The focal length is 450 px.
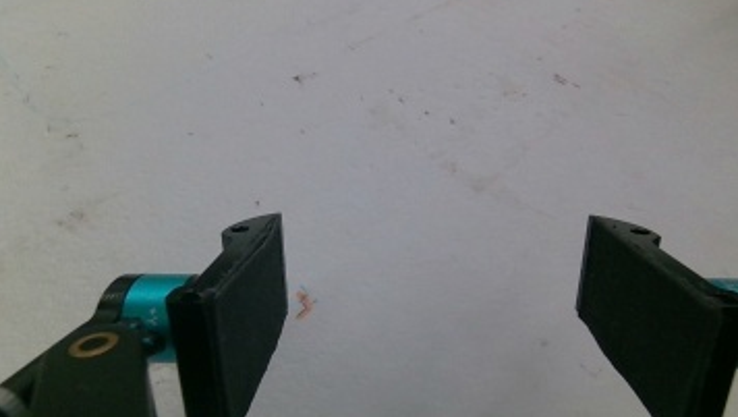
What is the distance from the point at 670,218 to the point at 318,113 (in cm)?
17.2

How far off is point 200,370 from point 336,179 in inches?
5.48

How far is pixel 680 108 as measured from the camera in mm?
234

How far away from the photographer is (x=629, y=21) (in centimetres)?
28.8

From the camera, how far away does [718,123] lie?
0.23 metres

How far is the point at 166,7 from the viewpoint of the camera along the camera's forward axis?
30.2 centimetres

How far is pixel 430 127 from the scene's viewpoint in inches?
8.89

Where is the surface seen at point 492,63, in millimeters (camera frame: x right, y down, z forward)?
(72, -84, 260)

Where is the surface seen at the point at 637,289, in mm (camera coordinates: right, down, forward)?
(50, 15, 80)

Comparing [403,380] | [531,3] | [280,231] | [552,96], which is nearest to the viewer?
[280,231]

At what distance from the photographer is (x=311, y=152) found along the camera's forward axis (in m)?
0.22

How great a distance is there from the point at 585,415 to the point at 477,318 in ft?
0.15

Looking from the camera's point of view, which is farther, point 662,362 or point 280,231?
point 280,231

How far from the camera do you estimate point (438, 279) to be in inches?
6.78

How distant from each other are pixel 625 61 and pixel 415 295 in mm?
203

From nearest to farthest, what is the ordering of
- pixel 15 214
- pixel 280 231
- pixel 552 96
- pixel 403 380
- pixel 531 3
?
1. pixel 280 231
2. pixel 403 380
3. pixel 15 214
4. pixel 552 96
5. pixel 531 3

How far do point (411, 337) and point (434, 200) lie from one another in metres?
0.06

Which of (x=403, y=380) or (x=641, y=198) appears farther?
(x=641, y=198)

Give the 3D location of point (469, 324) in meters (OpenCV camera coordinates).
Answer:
(0.036, 0.042, 0.160)

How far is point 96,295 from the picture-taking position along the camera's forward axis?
0.558ft

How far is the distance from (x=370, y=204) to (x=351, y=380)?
7.6 cm

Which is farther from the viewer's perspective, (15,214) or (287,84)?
(287,84)

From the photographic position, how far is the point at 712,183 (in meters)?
0.20
